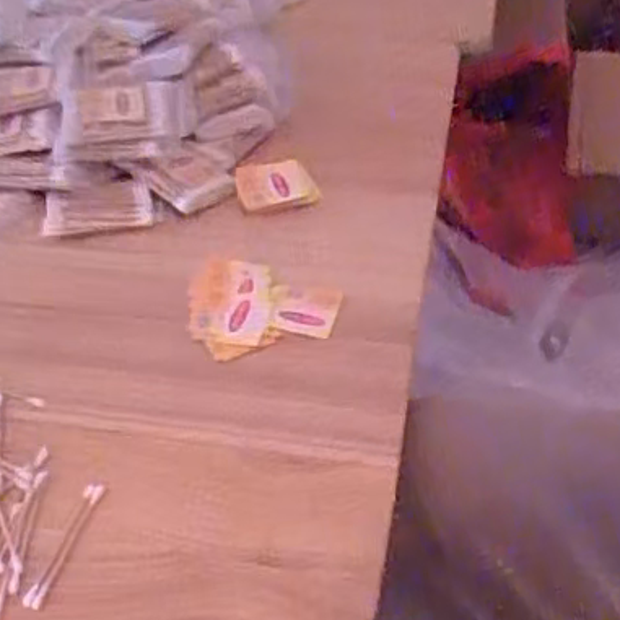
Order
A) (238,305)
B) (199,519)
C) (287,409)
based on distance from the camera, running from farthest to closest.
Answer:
(238,305) → (287,409) → (199,519)

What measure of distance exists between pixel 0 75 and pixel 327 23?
341mm

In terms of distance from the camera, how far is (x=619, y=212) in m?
1.230

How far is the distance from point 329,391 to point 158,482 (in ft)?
0.362

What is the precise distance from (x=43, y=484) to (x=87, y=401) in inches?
2.41

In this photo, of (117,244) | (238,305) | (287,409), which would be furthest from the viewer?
(117,244)

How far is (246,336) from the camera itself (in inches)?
21.86

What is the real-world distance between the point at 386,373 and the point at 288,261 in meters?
0.116

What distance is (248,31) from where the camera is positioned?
0.761 metres

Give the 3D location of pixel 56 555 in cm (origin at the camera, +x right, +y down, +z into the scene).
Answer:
(-12.5, 12.1, 45.2)

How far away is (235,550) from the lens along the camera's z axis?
451 mm

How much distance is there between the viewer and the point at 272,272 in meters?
0.599

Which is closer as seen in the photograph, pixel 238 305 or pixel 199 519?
pixel 199 519

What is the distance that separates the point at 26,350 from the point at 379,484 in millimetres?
236

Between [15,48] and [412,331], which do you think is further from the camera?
[15,48]

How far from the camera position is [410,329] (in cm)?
56.0

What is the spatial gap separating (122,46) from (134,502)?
0.382 meters

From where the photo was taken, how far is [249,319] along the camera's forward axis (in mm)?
564

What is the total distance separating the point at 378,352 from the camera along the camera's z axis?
54.5 centimetres

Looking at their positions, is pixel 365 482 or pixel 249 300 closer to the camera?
pixel 365 482

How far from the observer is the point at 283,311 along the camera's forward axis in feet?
1.881

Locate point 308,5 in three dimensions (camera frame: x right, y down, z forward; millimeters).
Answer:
(-2, -290, 882)

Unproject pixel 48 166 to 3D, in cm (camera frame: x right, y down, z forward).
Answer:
(-18.1, -9.9, 63.7)
